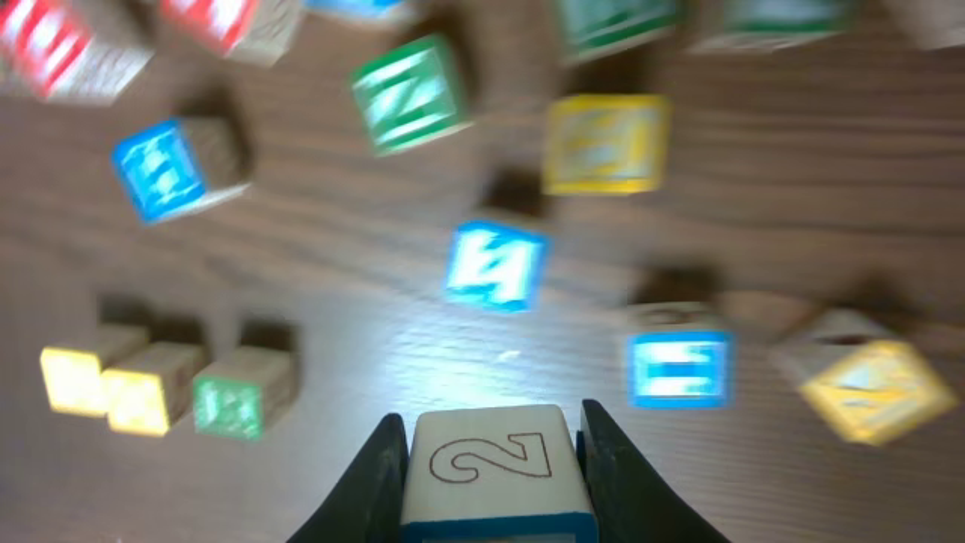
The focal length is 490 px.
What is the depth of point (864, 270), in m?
0.18
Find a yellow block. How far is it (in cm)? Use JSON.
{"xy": [879, 392], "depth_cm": 16.5}
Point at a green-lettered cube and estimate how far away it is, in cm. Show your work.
Position in the image: (407, 88)
Edge pixels: (362, 113), (457, 78)
Size in the image = sqrt((457 - 362)^2 + (113 - 78)^2) = 101 px
Actual size ≈ 3.5 cm
Depth = focal length * actual size / size in the image = 490 * 3.5 / 101 = 17.0 cm
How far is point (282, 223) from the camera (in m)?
0.22
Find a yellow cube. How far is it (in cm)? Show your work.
Position in the image: (608, 128)
Edge pixels: (606, 95), (606, 193)
Size in the image = 193 - 95 = 98 px
Actual size ≈ 3.1 cm
Depth = focal length * actual size / size in the image = 490 * 3.1 / 98 = 15.5 cm
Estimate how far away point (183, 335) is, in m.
0.24
